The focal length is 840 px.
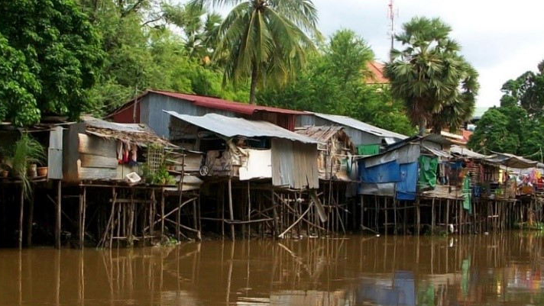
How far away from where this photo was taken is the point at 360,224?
109ft

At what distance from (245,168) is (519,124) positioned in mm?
26862

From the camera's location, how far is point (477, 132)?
4802 cm

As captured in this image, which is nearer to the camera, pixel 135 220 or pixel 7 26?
pixel 7 26

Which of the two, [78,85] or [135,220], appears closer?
[78,85]

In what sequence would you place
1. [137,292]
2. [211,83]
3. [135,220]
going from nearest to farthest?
[137,292], [135,220], [211,83]

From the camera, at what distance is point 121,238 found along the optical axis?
74.8ft

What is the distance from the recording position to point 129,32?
30277 mm

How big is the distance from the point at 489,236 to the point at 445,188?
356 cm

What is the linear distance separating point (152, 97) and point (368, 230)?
10.1 m

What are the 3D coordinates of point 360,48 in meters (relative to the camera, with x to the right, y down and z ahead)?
(5.00, -5.93, 47.15)

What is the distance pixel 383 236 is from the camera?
103 feet

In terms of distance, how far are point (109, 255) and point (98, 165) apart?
2609mm

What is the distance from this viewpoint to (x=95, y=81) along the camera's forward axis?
20.6 meters

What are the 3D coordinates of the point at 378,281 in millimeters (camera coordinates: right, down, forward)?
(2219, 2670, 17399)

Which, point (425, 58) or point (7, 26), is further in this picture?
point (425, 58)

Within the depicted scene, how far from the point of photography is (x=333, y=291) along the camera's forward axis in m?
15.6

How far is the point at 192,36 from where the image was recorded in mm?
45208

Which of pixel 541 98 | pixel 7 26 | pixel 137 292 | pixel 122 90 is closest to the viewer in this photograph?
pixel 137 292

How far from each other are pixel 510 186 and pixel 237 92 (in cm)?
1542

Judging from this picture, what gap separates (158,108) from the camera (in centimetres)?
2862

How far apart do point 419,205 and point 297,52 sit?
761 centimetres

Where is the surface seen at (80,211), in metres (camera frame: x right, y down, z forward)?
(-4.90, 1.51, 21.89)
